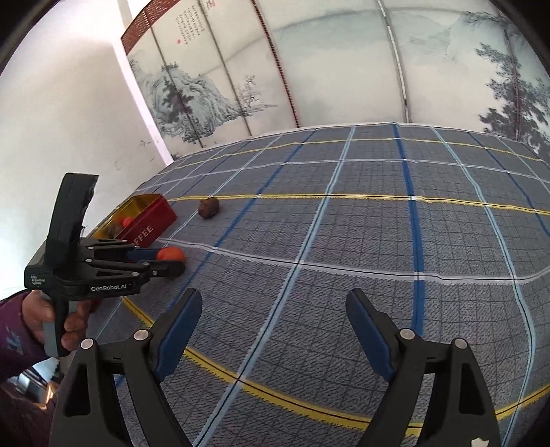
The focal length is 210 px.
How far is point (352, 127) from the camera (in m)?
0.452
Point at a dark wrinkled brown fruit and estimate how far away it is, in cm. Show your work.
Position in the image: (209, 207)
Opposite edges: (198, 209), (219, 206)
Apparent size = √((219 − 198)² + (209 − 206)²) = 21 px
Actual size ≈ 3.1 cm
Distance = focal length × actual size ÷ apparent size = 210 × 3.1 ÷ 21 = 31.0 cm
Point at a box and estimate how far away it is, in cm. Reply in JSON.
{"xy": [151, 213], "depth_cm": 29.7}
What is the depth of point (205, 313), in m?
0.169
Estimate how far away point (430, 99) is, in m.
0.492
